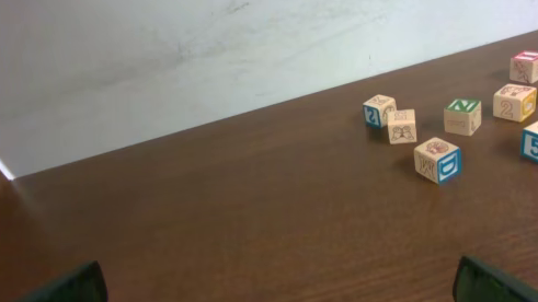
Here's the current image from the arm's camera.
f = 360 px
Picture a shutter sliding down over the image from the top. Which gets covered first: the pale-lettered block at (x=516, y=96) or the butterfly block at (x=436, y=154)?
the pale-lettered block
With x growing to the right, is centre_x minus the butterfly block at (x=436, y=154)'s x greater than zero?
no
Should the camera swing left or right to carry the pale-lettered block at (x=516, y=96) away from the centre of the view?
left
